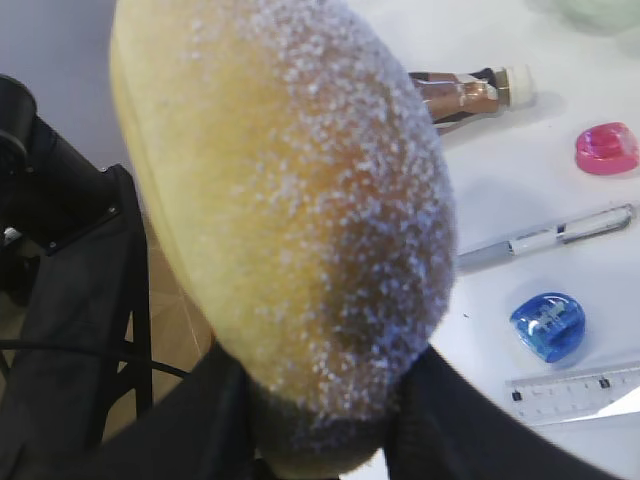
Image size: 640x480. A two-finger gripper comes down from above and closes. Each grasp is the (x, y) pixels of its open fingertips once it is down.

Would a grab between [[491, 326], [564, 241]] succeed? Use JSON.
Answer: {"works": false, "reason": "slips"}

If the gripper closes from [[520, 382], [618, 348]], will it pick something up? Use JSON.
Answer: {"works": false, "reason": "slips"}

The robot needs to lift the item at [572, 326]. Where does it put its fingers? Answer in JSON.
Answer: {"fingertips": [[494, 327], [606, 328]]}

